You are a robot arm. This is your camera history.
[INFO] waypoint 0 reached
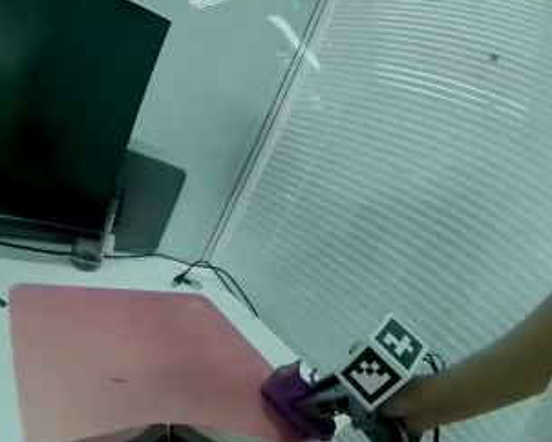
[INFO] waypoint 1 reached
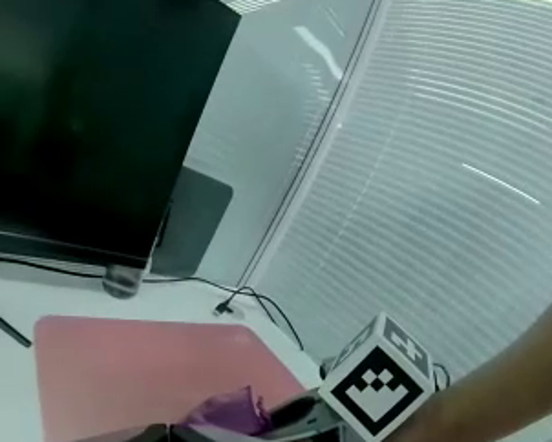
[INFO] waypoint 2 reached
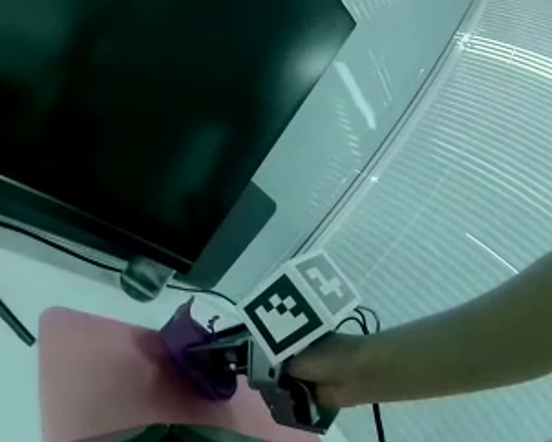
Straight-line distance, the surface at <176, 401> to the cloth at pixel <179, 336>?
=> 83 mm.
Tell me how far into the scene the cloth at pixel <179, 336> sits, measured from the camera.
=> 307 mm.
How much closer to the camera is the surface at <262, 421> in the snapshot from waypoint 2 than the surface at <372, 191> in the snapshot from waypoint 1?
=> 395 mm.
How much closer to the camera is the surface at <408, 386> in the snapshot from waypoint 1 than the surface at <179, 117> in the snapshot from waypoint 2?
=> 54 mm.
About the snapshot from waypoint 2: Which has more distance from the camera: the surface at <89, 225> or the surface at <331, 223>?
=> The surface at <331, 223>.
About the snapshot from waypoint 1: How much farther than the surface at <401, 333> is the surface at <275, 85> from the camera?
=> 432 mm.
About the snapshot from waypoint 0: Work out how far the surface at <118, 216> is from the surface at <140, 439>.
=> 511 mm.
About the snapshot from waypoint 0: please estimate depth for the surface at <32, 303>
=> 285 mm.
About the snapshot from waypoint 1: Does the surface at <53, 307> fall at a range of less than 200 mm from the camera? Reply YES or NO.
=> NO.
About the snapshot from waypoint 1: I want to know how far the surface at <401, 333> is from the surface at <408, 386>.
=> 55 mm.
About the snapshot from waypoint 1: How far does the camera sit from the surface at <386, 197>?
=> 700 mm.
